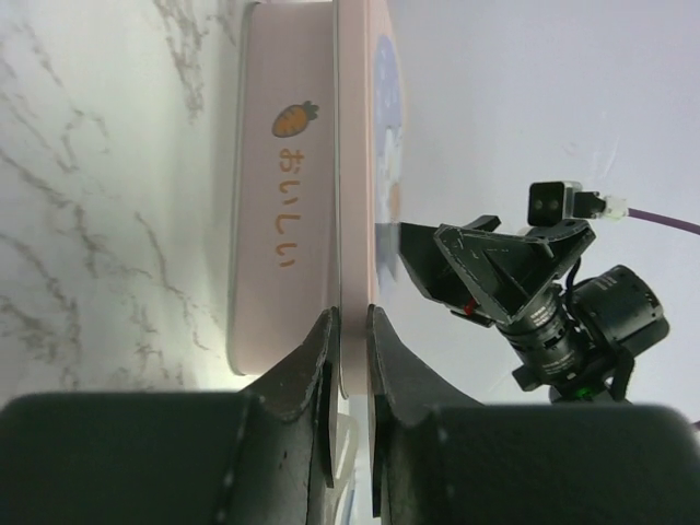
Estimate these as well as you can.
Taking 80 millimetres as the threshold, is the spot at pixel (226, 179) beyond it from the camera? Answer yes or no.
Yes

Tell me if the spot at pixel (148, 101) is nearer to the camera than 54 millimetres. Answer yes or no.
No

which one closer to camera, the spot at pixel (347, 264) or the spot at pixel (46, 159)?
The spot at pixel (46, 159)

